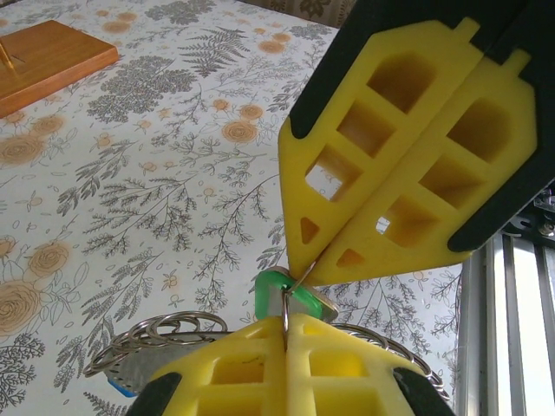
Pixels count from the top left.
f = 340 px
The spot at (440, 84) and the green key located at (277, 288) are 0.063 meters apart.
Measured from the camera, the spot at (277, 56) is 0.503 meters away.
By my estimate, the green key located at (277, 288) is 0.094 meters from the camera.
From where the picture was taken, the spot at (440, 84) is about 0.065 meters away.
Looking at the spot at (355, 107) and the spot at (155, 42), the one further back is the spot at (155, 42).
The depth offset of the spot at (56, 270) relative to the spot at (88, 358) is 0.035 meters.
In this image, the depth of the spot at (358, 52) is roughly 0.067 meters.
The spot at (358, 52) lies at a distance from the spot at (277, 56) of about 0.479 meters.
